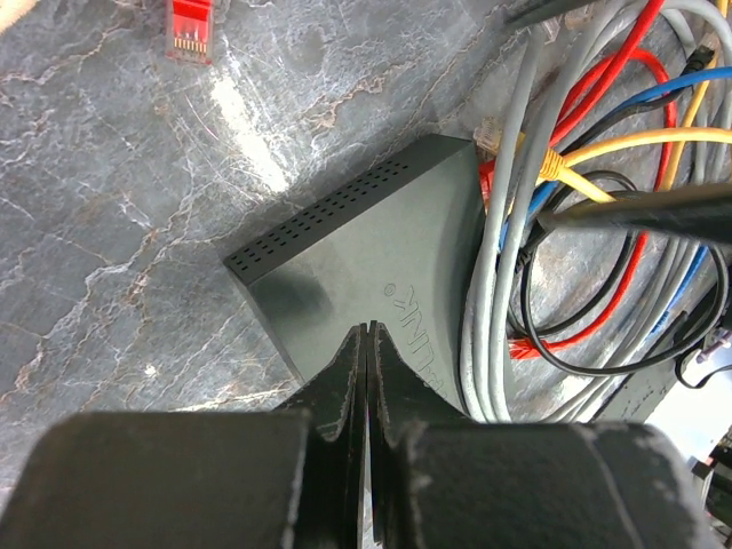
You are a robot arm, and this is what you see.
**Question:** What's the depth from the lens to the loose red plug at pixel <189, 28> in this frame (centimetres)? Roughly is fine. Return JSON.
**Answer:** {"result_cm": 11}

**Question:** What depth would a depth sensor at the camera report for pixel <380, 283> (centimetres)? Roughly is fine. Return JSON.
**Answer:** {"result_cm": 17}

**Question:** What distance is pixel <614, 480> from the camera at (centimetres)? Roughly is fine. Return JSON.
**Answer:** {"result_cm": 3}

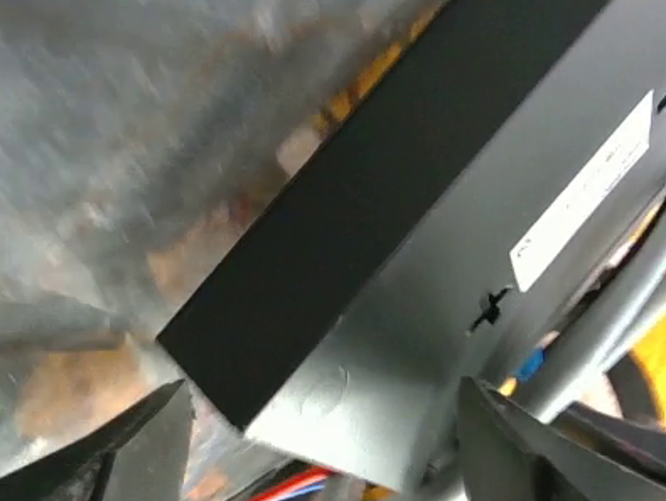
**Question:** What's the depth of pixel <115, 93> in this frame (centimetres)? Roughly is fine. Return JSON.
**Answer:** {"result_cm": 8}

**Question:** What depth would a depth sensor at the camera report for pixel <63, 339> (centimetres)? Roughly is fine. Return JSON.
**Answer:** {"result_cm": 11}

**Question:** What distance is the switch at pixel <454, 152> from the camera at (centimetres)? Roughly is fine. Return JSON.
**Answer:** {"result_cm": 11}

